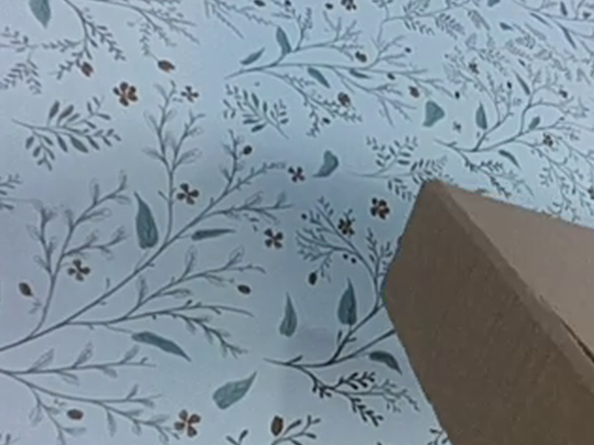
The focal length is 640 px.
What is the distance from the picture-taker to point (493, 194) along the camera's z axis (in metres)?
0.53

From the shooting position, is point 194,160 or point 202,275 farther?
point 194,160

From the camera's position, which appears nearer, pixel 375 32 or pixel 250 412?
pixel 250 412

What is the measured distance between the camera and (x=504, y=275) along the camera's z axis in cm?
19.3

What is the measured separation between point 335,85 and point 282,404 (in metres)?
0.25

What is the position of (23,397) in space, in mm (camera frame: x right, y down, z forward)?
(-145, 91, 309)

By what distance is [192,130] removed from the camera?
1.382ft

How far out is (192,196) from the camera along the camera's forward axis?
402mm

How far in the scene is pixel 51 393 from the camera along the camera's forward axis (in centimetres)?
31.7

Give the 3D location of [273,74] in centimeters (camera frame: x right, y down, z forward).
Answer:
(-1.9, -11.1, 47.3)

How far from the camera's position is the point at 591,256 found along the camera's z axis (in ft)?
0.78

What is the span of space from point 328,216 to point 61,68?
207 mm

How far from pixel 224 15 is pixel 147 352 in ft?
0.86

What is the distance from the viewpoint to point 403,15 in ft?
1.88

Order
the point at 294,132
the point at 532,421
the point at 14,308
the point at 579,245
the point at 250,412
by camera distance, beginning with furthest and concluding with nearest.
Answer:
the point at 294,132, the point at 250,412, the point at 14,308, the point at 579,245, the point at 532,421

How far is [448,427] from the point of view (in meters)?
0.20

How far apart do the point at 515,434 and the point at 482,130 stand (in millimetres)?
433

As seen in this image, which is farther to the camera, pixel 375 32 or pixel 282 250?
pixel 375 32

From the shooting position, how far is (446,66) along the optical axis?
0.57 metres

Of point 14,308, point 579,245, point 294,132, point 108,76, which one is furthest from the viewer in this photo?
point 294,132

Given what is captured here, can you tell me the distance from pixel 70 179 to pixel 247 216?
0.12m

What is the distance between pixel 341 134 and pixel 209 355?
20.2cm

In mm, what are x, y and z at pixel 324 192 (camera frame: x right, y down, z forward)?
(19, -21, 450)
